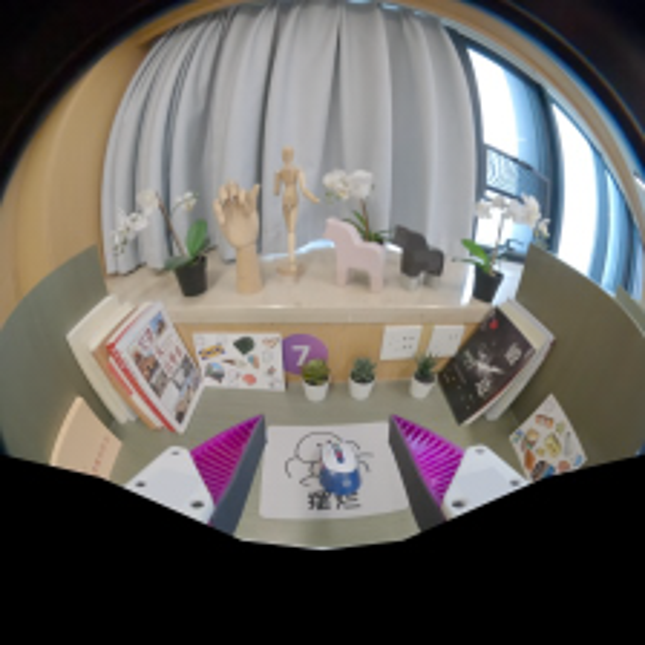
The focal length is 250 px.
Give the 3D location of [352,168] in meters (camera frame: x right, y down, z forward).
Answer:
(0.110, -0.568, 0.806)

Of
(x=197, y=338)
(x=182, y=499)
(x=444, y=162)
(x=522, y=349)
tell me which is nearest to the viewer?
(x=182, y=499)

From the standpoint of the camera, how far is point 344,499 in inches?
16.01

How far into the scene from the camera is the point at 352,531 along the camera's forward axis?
343 mm

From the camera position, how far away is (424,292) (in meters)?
0.654

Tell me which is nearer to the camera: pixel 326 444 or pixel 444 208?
pixel 326 444

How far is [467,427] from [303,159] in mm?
999

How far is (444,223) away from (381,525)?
3.428 ft

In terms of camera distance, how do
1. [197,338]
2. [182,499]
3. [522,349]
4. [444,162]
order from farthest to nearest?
[444,162], [197,338], [522,349], [182,499]

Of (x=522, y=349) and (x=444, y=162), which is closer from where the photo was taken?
(x=522, y=349)

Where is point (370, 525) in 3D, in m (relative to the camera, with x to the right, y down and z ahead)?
(0.089, 0.388, 0.352)

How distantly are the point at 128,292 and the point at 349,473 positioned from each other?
0.863 m

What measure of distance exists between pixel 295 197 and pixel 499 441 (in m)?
0.860

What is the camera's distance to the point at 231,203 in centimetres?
50.5

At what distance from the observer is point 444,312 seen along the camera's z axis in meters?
0.591

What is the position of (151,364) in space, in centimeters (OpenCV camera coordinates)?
(-38.8, 9.6, 46.6)

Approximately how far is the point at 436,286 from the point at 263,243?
60.8 centimetres

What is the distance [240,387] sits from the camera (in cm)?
66.7

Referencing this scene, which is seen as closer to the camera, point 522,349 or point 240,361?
point 522,349

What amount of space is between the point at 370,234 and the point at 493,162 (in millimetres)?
952

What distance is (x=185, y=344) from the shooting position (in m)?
0.615

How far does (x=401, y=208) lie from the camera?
0.874 m

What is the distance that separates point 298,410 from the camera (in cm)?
61.4
